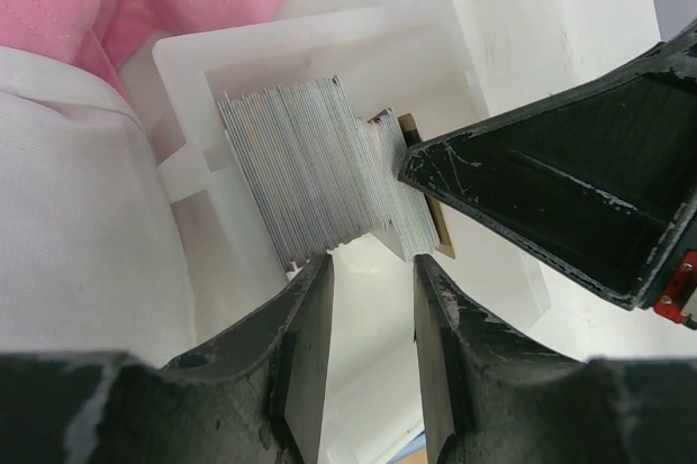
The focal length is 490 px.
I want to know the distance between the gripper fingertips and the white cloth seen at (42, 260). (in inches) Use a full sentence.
The straight-line distance between the gripper tips and the white cloth seen at (42, 260) is 4 inches.
